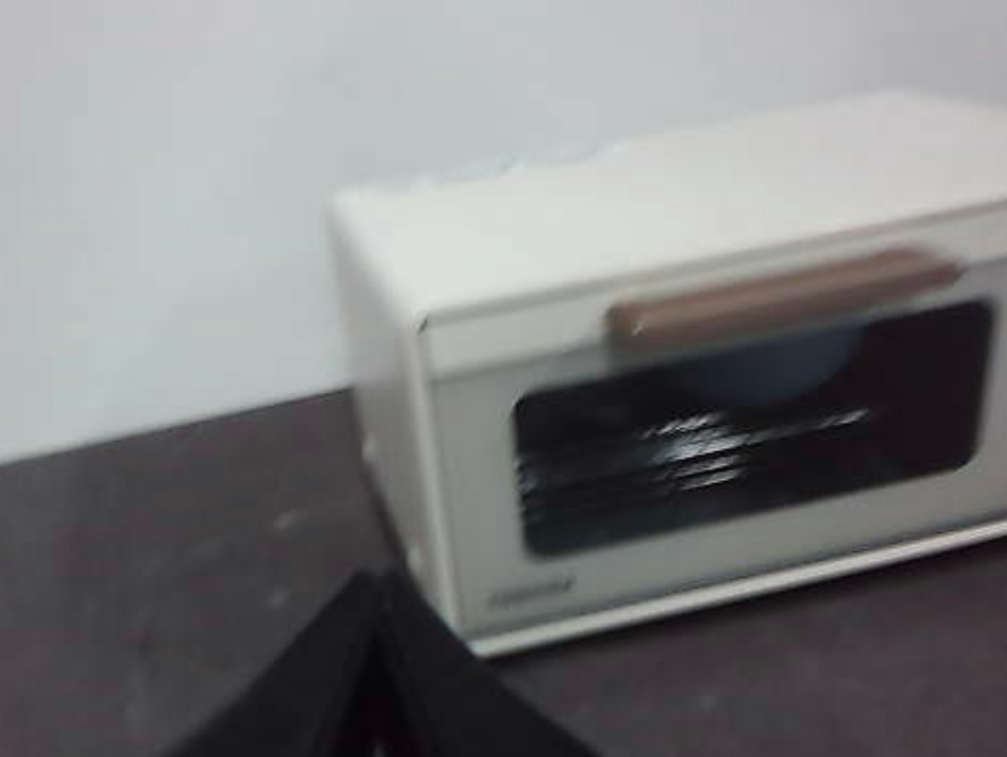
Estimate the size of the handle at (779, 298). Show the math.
Physical span ≈ 13.6 cm
Edge pixels: (608, 332), (958, 264)
Span in pixels = √((958 - 608)² + (332 - 264)²) = 357 px
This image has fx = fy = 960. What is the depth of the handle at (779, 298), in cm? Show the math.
Depth = focal length · physical span / span in pixels = 960 · 13.6 / 357 = 36.6 cm
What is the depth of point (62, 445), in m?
0.755
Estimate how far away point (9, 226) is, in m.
0.679
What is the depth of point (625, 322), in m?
0.368
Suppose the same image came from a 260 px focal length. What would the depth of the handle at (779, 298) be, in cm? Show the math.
Depth = focal length · physical span / span in pixels = 260 · 13.6 / 357 = 9.9 cm
